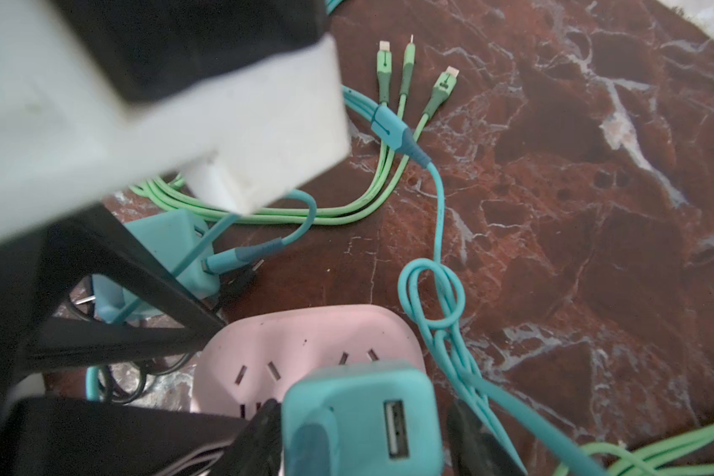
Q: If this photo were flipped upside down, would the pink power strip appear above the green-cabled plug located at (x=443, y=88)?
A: Yes.
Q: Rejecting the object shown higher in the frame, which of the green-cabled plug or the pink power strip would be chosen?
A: The pink power strip.
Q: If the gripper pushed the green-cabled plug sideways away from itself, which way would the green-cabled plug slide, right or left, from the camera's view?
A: Right.
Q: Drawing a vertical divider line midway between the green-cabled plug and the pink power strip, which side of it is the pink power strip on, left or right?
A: Left.
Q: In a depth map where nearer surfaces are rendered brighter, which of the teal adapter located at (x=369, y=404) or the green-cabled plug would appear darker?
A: The green-cabled plug.
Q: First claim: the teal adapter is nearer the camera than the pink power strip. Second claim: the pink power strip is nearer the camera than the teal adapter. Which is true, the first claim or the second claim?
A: The first claim.
